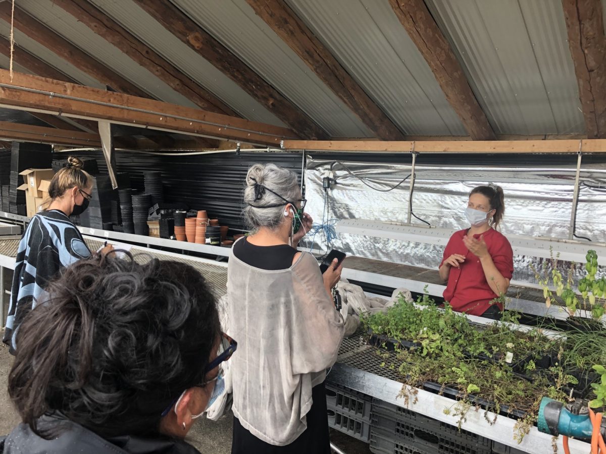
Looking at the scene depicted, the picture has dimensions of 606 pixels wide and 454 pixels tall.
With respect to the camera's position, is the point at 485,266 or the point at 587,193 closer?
the point at 485,266

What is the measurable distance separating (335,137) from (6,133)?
4861 mm

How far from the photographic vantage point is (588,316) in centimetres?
210

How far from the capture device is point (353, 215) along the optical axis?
5.13m

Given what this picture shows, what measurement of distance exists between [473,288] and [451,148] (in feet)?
4.80

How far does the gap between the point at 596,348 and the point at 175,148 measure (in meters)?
6.59

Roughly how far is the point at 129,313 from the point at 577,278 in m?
4.12

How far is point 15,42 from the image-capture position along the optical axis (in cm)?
529

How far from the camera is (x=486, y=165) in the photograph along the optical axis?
164 inches

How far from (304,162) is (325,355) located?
162 inches

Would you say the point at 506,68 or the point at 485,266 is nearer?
the point at 485,266

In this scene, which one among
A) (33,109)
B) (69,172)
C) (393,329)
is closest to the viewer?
(393,329)

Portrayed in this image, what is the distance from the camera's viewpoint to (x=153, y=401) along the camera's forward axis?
64 cm

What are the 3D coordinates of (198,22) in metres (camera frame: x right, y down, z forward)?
(-1.03, -2.02, 4.04)

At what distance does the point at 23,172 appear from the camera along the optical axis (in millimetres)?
6531

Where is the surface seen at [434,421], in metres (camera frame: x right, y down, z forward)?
(0.55, 0.82, 1.72)

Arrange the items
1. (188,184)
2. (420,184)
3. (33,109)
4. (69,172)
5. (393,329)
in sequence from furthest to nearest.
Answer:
(188,184), (420,184), (33,109), (69,172), (393,329)

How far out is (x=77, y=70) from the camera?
578cm

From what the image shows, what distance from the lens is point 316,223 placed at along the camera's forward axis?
17.7 ft

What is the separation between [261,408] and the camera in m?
1.58

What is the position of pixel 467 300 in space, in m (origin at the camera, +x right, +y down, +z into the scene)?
(1.03, 0.46, 2.56)

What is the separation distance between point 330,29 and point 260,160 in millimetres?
2544

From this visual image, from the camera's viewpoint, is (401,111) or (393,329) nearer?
(393,329)
